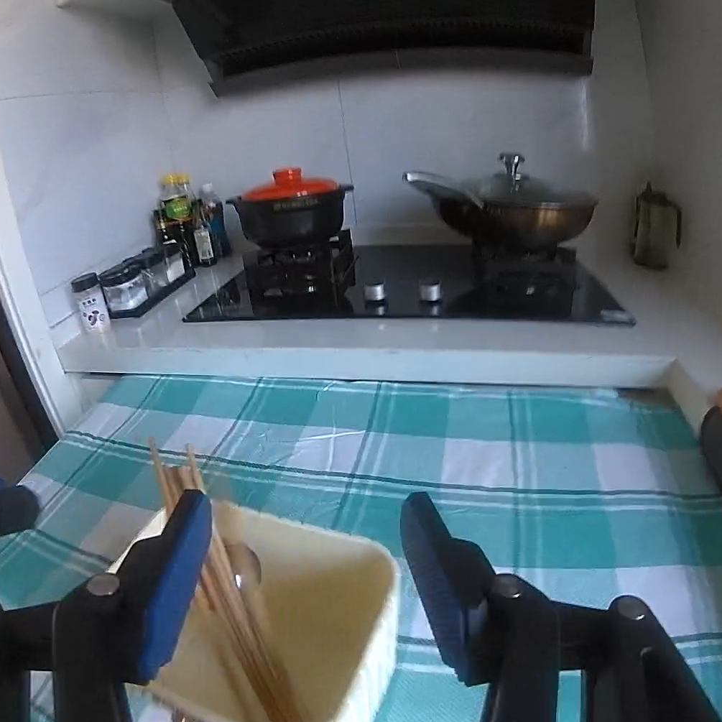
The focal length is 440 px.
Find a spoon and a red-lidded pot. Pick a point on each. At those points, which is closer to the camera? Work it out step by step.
Spoon: at (248, 568), depth ≈ 27.4 cm
Red-lidded pot: at (293, 213), depth ≈ 76.0 cm
Compare the depths: 27.4 < 76.0
Closer to the camera: spoon
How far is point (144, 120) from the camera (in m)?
0.940
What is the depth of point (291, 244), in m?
0.811
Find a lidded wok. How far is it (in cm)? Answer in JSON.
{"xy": [512, 209], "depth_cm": 58.7}
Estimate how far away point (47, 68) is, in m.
0.606
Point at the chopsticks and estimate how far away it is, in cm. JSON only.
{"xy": [239, 611], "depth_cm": 24.8}
